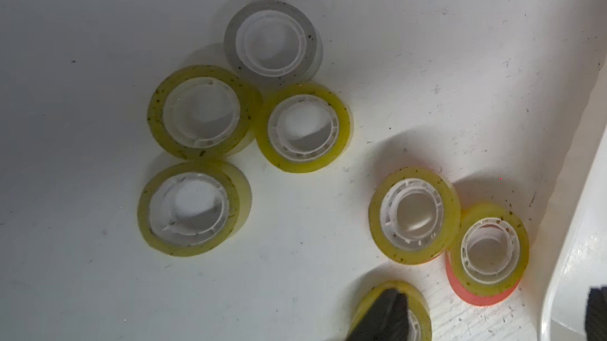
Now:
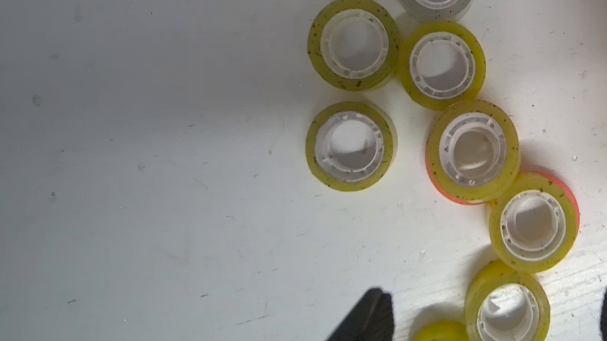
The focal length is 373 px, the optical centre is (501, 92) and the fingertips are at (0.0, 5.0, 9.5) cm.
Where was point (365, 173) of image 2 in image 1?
[213, 232]
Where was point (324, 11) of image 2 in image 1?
[170, 78]
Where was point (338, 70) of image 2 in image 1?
[182, 138]
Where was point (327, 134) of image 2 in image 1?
[165, 200]
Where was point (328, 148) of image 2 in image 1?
[168, 215]
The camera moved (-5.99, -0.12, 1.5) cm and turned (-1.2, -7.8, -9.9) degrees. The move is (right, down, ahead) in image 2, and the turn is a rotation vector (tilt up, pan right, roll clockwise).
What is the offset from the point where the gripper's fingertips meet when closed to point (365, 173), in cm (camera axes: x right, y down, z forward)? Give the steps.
In image 1: (213, 232)
Lens distortion: small
With the camera's turn undone = (213, 232) rotated by (1.2, 7.8, 9.9) degrees = (271, 169)
Disparity in x = 271 - 365 = -94 px
Pixels from centre = 271 - 501 = -230 px
Depth = (focal length · move right - pixels from centre · move ahead) / disparity = (373 · (-5.99) - (-230) · 1.5) / (-94) = (-2234.27 - (-345)) / (-94) = -1889.27 / (-94) = 20.1 cm
Right of the camera ≈ -7.3 cm
Down from the camera ≈ 4.1 cm
Offset = (right, down, depth) - fingertips = (-7.3, 4.1, 20.1) - (0.0, 5.0, 9.5) = (-7.3, -0.9, 10.6) cm
Would the fingertips close on that exact spot? no
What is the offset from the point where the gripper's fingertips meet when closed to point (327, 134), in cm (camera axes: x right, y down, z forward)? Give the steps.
In image 1: (165, 200)
Lens distortion: small
With the camera's turn undone = (165, 200) rotated by (1.2, 7.8, 9.9) degrees = (237, 132)
Disparity in x = 237 - 327 = -90 px
Pixels from centre = 237 - 501 = -264 px
Depth = (focal length · move right - pixels from centre · move ahead) / disparity = (373 · (-5.99) - (-264) · 1.5) / (-90) = (-2234.27 - (-396)) / (-90) = -1838.27 / (-90) = 20.4 cm
Right of the camera = (x - centre x) · depth / focal length = (327 - 501) · 20.4 / 373 = -9.5 cm
Down from the camera = (y - centre y) · depth / focal length = (134 - 92) · 20.4 / 373 = 2.3 cm
Offset = (right, down, depth) - fingertips = (-9.5, 2.3, 20.4) - (0.0, 5.0, 9.5) = (-9.5, -2.7, 10.9) cm
Would the fingertips close on that exact spot? no
